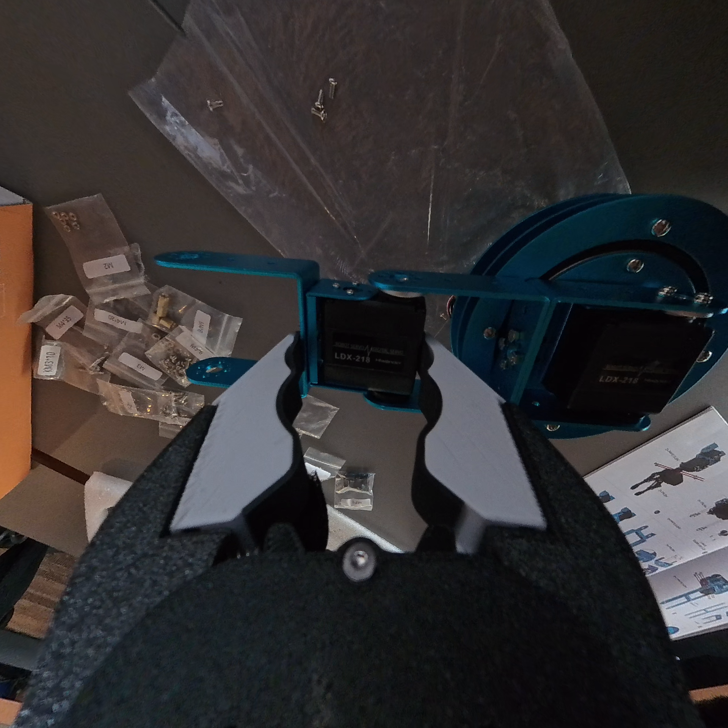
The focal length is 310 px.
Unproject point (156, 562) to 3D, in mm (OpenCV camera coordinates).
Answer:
(-37, 36, 55)

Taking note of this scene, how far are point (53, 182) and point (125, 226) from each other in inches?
1.62

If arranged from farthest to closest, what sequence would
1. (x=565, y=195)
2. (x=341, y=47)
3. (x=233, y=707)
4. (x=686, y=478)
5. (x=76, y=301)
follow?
(x=686, y=478) > (x=76, y=301) > (x=565, y=195) > (x=341, y=47) > (x=233, y=707)

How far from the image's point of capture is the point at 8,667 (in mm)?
716

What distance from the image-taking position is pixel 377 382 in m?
0.13

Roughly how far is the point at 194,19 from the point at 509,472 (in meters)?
0.23

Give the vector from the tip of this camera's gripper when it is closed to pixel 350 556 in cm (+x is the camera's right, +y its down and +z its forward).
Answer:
(-0.2, 4.8, -10.0)

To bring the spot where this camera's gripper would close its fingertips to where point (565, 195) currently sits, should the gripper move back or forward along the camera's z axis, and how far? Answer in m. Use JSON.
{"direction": "forward", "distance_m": 0.024}

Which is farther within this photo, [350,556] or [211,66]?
[211,66]

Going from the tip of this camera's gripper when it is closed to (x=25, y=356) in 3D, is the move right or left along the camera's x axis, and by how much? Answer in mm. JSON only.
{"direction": "left", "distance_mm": 260}

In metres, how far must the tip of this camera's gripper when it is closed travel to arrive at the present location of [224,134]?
0.14

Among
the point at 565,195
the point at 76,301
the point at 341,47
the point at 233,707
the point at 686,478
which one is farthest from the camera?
the point at 686,478

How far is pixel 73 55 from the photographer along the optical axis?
15.2cm

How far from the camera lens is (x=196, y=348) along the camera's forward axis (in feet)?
0.75

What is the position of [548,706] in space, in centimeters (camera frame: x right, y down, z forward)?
(2.3, 4.3, 3.8)

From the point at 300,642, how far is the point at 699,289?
18.6 cm

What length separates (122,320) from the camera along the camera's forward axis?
0.22 metres

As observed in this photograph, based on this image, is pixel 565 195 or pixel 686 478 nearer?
pixel 565 195

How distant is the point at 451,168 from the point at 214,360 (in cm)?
16.8

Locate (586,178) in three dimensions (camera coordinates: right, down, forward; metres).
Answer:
(0.125, -0.105, 0.172)

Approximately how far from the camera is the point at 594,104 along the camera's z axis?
156 millimetres

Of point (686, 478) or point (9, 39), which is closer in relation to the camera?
point (9, 39)

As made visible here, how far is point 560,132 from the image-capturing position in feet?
0.53

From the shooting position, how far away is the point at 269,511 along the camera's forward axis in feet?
0.22

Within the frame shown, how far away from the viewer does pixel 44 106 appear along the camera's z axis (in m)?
0.16

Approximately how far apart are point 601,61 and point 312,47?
14.1 cm
